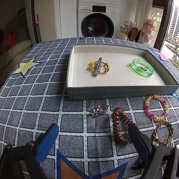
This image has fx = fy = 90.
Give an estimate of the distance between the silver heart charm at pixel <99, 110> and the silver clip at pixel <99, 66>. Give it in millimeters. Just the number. 118
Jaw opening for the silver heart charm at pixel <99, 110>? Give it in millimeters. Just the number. 16
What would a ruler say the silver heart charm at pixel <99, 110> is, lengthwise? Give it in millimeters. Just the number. 34
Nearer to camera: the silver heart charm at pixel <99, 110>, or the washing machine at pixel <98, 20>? silver heart charm
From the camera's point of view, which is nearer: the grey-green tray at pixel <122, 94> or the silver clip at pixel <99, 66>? grey-green tray
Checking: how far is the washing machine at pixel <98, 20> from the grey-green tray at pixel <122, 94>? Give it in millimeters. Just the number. 1287
